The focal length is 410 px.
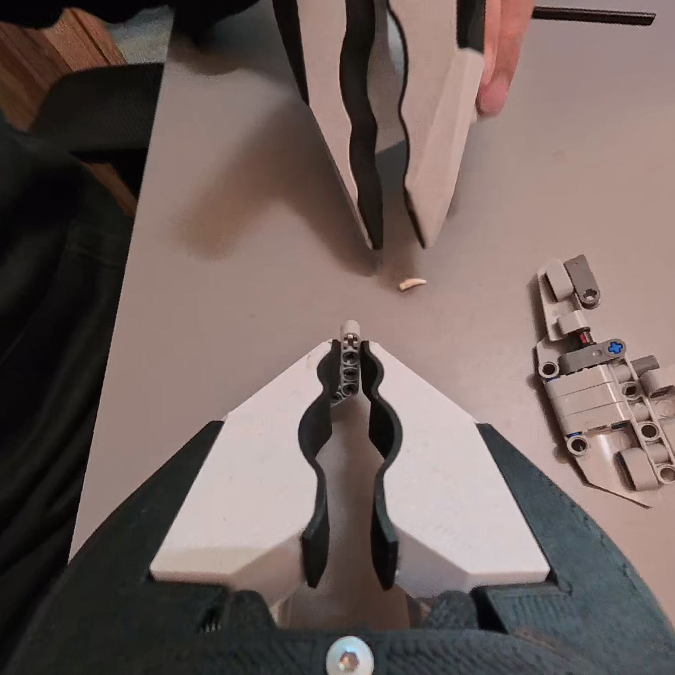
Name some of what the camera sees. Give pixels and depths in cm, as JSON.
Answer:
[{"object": "loose tooth", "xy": [411, 284], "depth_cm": 20.2}, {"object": "beam", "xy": [350, 368], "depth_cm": 15.0}]

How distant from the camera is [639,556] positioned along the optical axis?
137mm

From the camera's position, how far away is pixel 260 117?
0.276 m

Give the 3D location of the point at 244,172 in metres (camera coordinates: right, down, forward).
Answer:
(-0.055, -0.097, 0.258)

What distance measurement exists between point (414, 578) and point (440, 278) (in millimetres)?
158

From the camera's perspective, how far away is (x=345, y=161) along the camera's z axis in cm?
18.0

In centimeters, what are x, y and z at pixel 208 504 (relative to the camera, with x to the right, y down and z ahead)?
(-2.3, 3.1, 7.2)

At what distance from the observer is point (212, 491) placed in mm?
75

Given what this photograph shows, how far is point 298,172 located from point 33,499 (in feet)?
0.765

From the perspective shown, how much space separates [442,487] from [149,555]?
0.052 m

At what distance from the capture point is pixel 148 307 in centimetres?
22.9

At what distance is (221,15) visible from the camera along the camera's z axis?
0.292 metres

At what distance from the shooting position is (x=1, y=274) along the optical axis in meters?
0.218

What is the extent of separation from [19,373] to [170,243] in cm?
10.4

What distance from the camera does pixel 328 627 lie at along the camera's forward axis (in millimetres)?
146
